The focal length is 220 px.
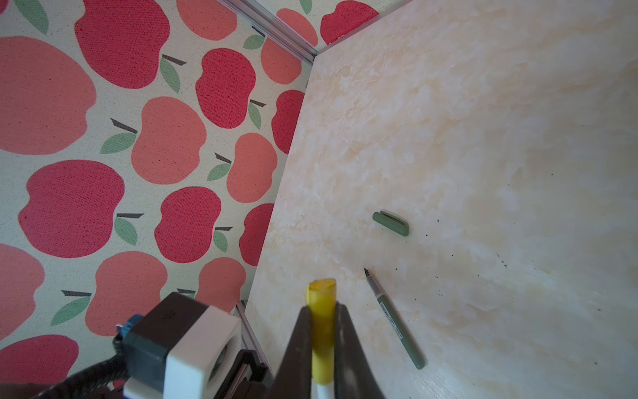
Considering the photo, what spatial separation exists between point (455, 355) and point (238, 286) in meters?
0.593

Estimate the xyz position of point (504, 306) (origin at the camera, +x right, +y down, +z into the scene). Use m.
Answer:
(0.170, 0.102, 0.207)

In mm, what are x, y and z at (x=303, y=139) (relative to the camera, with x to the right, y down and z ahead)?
(-49, -121, 580)

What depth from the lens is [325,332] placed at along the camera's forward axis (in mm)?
87

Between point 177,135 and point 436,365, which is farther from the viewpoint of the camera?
point 177,135

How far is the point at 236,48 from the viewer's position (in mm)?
581

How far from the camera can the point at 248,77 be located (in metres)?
0.607

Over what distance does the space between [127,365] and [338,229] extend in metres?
0.318

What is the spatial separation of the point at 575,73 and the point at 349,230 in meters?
0.307

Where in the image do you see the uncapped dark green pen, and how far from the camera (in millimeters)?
(397, 321), 275 millimeters

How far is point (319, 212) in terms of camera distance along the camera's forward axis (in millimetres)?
457

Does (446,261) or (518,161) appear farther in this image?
(446,261)

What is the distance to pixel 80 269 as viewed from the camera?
46.0cm

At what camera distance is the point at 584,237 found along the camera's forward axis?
17.9 cm

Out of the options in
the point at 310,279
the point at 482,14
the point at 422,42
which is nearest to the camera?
the point at 482,14

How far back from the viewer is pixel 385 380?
27.7 centimetres

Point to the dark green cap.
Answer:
(389, 223)

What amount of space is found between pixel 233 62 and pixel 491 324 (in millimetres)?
690

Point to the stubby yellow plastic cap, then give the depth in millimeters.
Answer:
(322, 332), 87 millimeters

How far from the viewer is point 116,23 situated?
446mm
